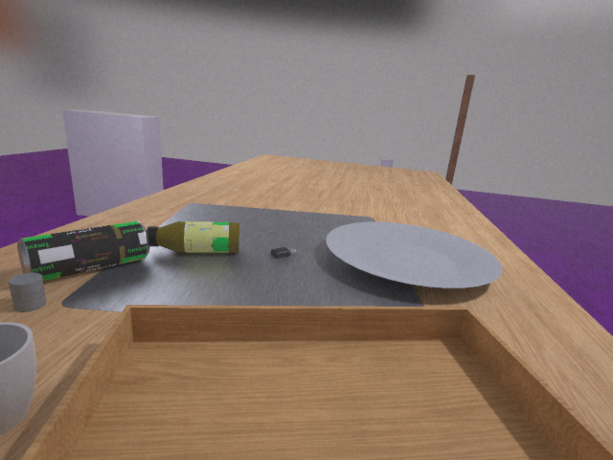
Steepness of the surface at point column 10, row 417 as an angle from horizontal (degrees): 73
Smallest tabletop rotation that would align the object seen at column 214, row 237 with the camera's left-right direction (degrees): 10
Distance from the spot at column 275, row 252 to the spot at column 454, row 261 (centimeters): 28
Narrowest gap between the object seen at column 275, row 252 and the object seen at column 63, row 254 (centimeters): 17
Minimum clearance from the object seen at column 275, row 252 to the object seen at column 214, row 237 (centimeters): 5
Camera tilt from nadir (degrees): 71
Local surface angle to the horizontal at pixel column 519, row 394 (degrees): 90
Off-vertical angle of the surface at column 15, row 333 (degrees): 1
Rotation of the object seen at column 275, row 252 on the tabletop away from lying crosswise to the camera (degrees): 35
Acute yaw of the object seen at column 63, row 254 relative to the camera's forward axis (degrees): 44
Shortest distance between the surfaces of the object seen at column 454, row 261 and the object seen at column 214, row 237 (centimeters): 13
